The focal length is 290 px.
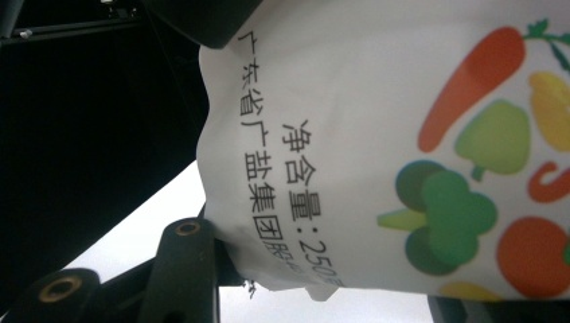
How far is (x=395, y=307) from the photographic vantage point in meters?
0.199

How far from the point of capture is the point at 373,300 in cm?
20.7

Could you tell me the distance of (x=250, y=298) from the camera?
0.234m

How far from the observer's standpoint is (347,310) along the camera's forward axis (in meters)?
0.205

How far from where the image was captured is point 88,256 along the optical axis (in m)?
0.349

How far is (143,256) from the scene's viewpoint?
32.2 centimetres

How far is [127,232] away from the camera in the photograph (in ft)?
1.235

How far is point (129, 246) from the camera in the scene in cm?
34.4

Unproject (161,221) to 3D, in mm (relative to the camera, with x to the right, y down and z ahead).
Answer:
(-160, 79, 381)

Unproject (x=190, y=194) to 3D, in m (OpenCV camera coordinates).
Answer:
(-0.138, 0.049, 0.428)

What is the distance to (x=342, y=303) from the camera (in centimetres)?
21.1
